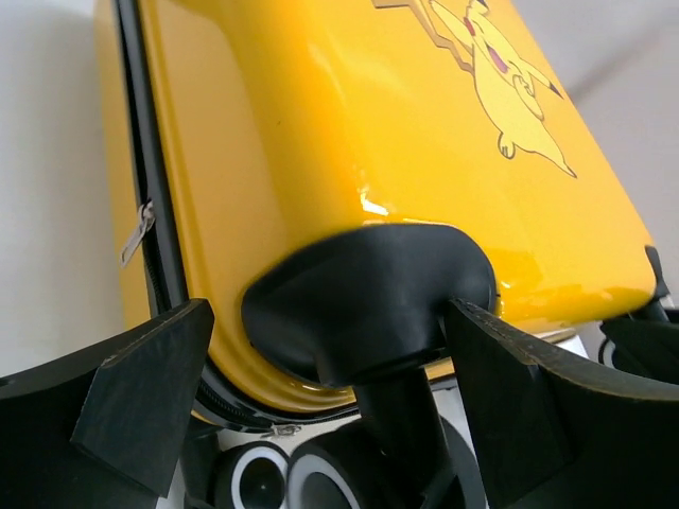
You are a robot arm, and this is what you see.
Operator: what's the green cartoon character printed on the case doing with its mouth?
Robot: its mouth is open, but the character is yellow, not green
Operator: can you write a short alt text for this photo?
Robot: a close-up of a shiny yellow suitcase with a pikachu print and black wheels, seen between two black gripper fingers.
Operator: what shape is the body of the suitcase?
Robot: it's a boxy rectangular shape with rounded corners and edges.
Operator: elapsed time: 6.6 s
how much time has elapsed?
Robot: 6.6 s
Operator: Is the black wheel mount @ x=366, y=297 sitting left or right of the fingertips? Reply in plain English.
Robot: Aligning the TCP with the black wheel mount @ x=366, y=297 requires a shift to the right.
